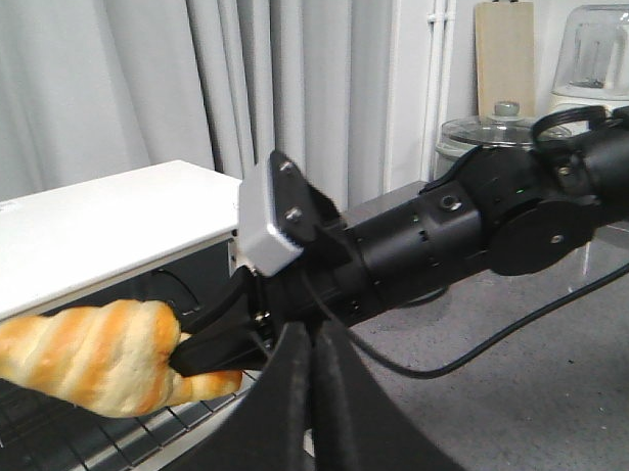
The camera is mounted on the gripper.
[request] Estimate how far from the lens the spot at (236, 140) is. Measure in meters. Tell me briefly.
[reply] The camera is separated from the spot at (236, 140) by 0.753 meters.
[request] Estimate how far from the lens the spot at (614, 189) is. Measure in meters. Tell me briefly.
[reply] The camera is separated from the spot at (614, 189) by 0.254 meters.
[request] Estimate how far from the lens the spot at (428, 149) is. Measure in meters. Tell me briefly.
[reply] The camera is separated from the spot at (428, 149) by 1.124 meters.
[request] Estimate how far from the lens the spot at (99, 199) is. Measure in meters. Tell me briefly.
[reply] The camera is separated from the spot at (99, 199) by 0.475 meters.
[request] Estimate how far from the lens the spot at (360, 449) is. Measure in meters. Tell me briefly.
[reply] The camera is separated from the spot at (360, 449) by 0.067 meters.
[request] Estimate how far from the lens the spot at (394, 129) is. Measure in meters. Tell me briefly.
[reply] The camera is separated from the spot at (394, 129) by 1.030 meters.
